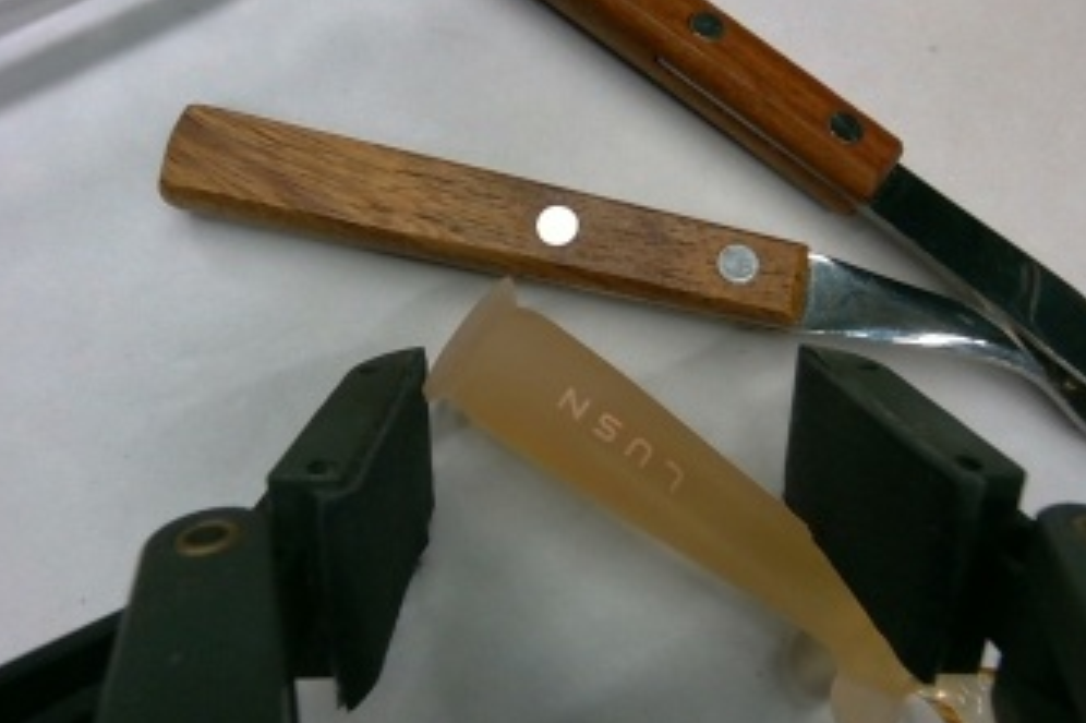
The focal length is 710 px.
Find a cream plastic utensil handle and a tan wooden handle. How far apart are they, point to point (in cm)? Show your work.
Cream plastic utensil handle: pixel (518, 374), depth ≈ 9.4 cm
Tan wooden handle: pixel (273, 175), depth ≈ 10.6 cm
Difference across the image ≈ 4.8 cm
Depth difference = 10.6 - 9.4 = 1.2 cm
Total distance = √(difference across the image² + depth difference²) = √(4.8² + 1.2²) = 4.9 cm
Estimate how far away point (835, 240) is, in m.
0.118
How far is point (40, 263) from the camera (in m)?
0.111
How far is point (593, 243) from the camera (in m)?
0.104
